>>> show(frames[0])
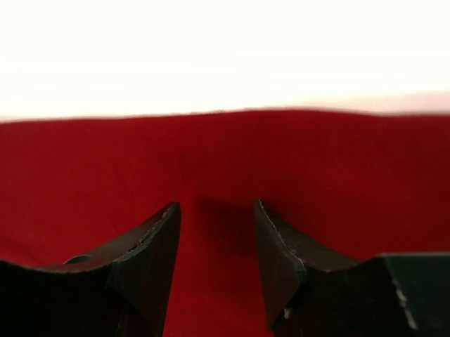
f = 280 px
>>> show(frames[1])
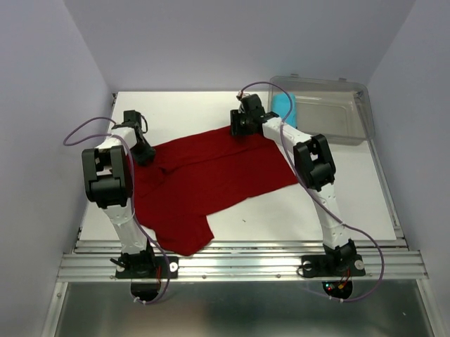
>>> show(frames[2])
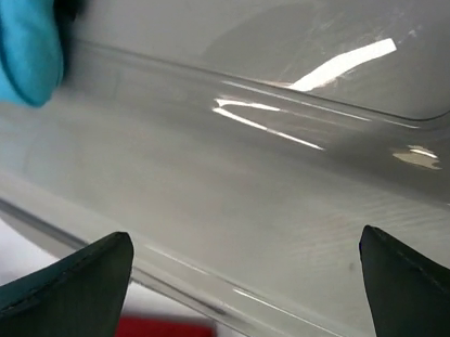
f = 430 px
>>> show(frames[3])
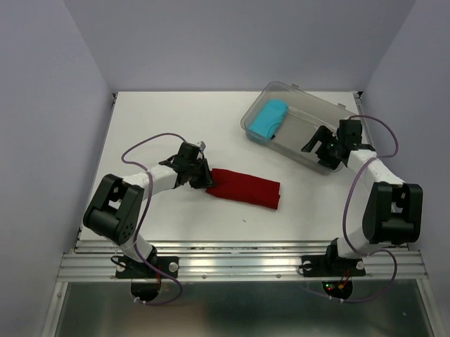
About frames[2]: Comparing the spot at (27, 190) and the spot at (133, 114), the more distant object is the spot at (27, 190).
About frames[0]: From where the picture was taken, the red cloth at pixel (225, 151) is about 0.152 m away.
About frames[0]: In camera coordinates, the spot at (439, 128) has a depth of 0.122 m.
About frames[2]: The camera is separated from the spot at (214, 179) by 0.254 m.
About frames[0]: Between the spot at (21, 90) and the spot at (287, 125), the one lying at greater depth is the spot at (21, 90).
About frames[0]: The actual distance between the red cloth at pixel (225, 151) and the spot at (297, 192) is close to 0.044 m.
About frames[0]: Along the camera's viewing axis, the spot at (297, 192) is 0.143 m out.
